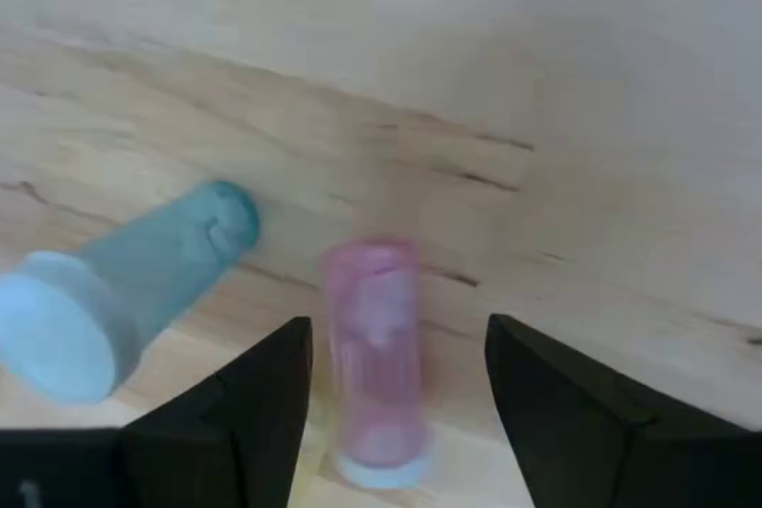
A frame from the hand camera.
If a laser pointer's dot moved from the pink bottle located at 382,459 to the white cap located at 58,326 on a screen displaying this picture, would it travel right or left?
Left
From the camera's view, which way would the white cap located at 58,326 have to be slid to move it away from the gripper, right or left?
Left
